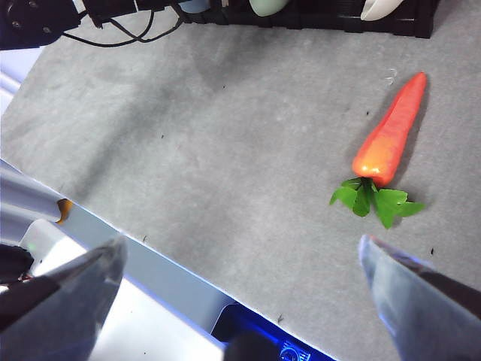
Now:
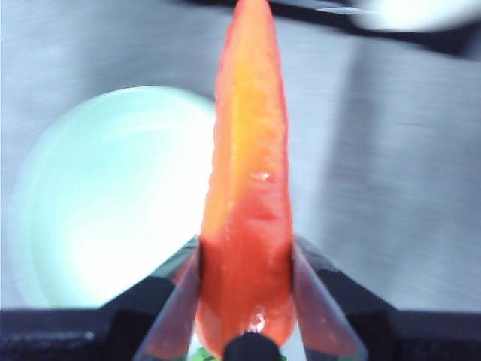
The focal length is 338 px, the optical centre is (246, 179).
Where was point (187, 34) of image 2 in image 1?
[255, 45]
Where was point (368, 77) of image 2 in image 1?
[360, 55]
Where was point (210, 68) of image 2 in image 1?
[268, 62]
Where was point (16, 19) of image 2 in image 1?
[157, 48]
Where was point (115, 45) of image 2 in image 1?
[214, 56]
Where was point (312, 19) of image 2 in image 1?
[328, 27]
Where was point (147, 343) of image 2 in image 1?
on the gripper
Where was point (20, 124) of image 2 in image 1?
[158, 103]
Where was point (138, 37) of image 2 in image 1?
[227, 50]
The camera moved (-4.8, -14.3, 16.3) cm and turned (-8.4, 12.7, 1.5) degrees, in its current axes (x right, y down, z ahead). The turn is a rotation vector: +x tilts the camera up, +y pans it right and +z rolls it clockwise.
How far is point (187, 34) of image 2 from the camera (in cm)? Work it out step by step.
Same point in image 1: (255, 45)
Lens distortion: small
Corrected for the turn = (255, 45) rotated by (8.4, -12.7, -1.5) degrees = (172, -19)
Parallax in y = -19 − 34 = -53 px
Pixels from centre = -19 − 179 = -198 px
Depth = (focal length × move down − pixels from centre × move ahead) / parallax = (338 × (-14.3) − (-198) × 16.3) / (-53) = (-4833.4 − (-3227.4)) / (-53) = -1606 / (-53) = 30.3 cm
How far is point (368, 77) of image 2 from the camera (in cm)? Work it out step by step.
Same point in image 1: (360, 55)
Lens distortion: small
Corrected for the turn = (360, 55) rotated by (8.4, -12.7, -1.5) degrees = (282, 1)
Parallax in x = 282 − 368 = -86 px
Pixels from centre = 282 − 246 = 36 px
Depth = (focal length × move right − pixels from centre × move ahead) / parallax = (338 × (-4.8) − 36 × 16.3) / (-86) = (-1622.4 − 586.8) / (-86) = -2209.2 / (-86) = 25.7 cm
